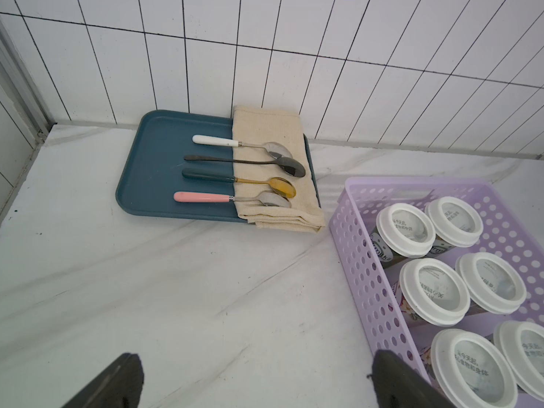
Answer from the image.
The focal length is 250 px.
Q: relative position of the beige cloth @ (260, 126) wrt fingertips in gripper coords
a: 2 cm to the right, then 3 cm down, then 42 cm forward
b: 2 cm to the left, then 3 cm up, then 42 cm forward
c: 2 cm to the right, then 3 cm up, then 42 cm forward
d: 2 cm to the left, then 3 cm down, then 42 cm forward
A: c
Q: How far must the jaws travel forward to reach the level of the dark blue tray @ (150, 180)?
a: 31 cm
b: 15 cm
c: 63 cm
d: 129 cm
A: a
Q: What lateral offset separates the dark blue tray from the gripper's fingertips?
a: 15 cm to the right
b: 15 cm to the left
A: b
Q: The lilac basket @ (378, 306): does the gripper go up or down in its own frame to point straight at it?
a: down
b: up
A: a
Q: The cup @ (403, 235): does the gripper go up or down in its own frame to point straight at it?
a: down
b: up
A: a
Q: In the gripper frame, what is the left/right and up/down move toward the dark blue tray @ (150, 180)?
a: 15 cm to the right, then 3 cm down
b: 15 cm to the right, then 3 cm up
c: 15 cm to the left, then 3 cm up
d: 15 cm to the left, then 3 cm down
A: d
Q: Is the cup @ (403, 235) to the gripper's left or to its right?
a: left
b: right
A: b
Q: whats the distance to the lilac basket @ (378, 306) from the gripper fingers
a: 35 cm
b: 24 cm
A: b
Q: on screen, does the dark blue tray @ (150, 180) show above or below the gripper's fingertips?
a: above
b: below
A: a
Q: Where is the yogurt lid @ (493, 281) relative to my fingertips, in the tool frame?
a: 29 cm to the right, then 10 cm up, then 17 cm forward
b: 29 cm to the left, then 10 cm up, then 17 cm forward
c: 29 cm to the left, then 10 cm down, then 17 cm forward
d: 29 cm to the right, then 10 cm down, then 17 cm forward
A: d
